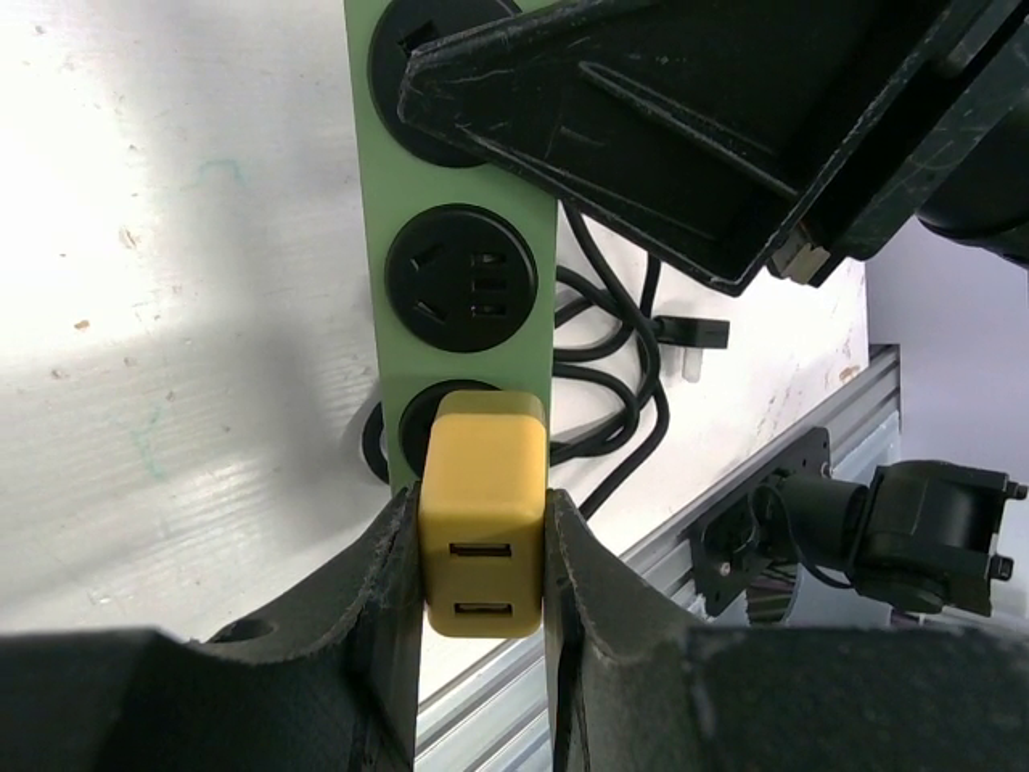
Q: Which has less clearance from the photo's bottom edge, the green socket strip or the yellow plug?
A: the yellow plug
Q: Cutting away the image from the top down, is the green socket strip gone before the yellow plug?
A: yes
